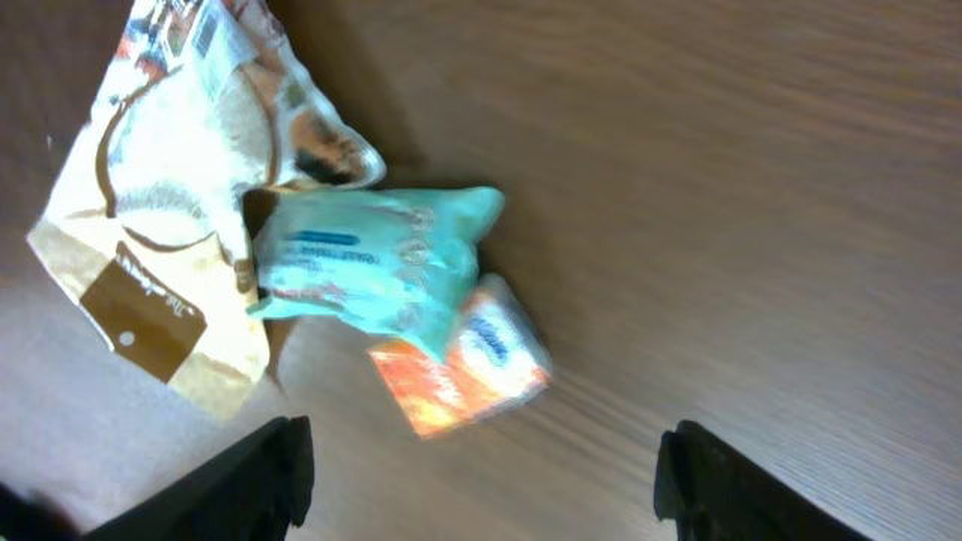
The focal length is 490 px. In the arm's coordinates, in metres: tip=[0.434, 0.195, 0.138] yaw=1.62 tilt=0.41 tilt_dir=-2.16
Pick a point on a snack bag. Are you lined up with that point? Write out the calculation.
Snack bag: at (492, 374)
Where the gripper would land: (578, 291)
Error right in the image: about -0.034 m
Error up in the image: about -0.037 m
Image right, in the arm's axes = (cos(yaw), sin(yaw)) = (cos(1.62), sin(1.62)) = (-0.049, 0.999)
Image up, in the arm's axes = (-sin(yaw), cos(yaw)) = (-0.999, -0.049)
Move = error right * image right + error up * image up = -0.034 * (-0.049, 0.999) + (-0.037) * (-0.999, -0.049) = (0.039, -0.032) m
New position = tip + move = (0.434, 0.195) + (0.039, -0.032) = (0.473, 0.163) m
Length of the move = sqrt(0.039^2 + (-0.032)^2) = 0.050 m
Lined up (within 0.02 m)? 0.050 >= 0.02, so no
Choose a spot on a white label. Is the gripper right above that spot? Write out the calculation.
White label: at (218, 39)
Where the gripper would land: (578, 291)
Error right in the image: about -0.176 m
Error up in the image: about 0.118 m
Image right, in the arm's axes = (cos(yaw), sin(yaw)) = (cos(1.62), sin(1.62)) = (-0.049, 0.999)
Image up, in the arm's axes = (-sin(yaw), cos(yaw)) = (-0.999, -0.049)
Move = error right * image right + error up * image up = -0.176 * (-0.049, 0.999) + 0.118 * (-0.999, -0.049) = (-0.109, -0.182) m
New position = tip + move = (0.434, 0.195) + (-0.109, -0.182) = (0.325, 0.013) m
Length of the move = sqrt((-0.109)^2 + (-0.182)^2) = 0.212 m
Lined up (within 0.02 m)? 0.212 >= 0.02, so no
